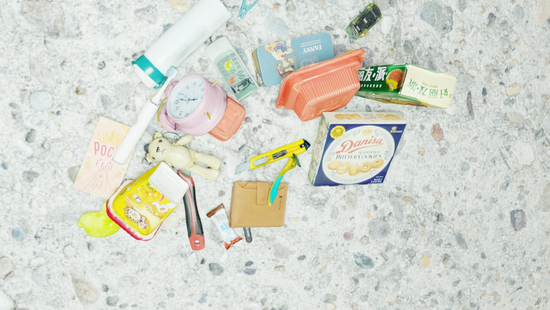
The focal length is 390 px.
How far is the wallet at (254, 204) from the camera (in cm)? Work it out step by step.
Opposite edges: (230, 204), (286, 204)
Physical size parallel to the image plane ≈ 12.6 cm
Size in pixels = 286 - 230 = 56 px
Distance from the camera = focal length × physical size / size in pixels = 390 × 12.6 / 56 = 87.8 cm
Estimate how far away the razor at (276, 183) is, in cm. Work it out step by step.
Opposite edges: (297, 158), (268, 203)
Physical size parallel to the image plane ≈ 12.0 cm
Size in pixels = √((297 - 268)² + (203 - 158)²) = 54 px
Distance from the camera = focal length × physical size / size in pixels = 390 × 12.0 / 54 = 86.7 cm
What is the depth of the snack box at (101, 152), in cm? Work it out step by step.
Opposite edges: (119, 122), (91, 194)
Physical size parallel to the image plane ≈ 15.7 cm
Size in pixels = √((119 - 91)² + (194 - 122)²) = 77 px
Distance from the camera = focal length × physical size / size in pixels = 390 × 15.7 / 77 = 79.5 cm
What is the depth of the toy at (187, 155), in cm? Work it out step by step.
Opposite edges: (149, 143), (221, 165)
Physical size parallel to the image plane ≈ 15.5 cm
Size in pixels = √((221 - 149)² + (165 - 143)²) = 75 px
Distance from the camera = focal length × physical size / size in pixels = 390 × 15.5 / 75 = 80.6 cm
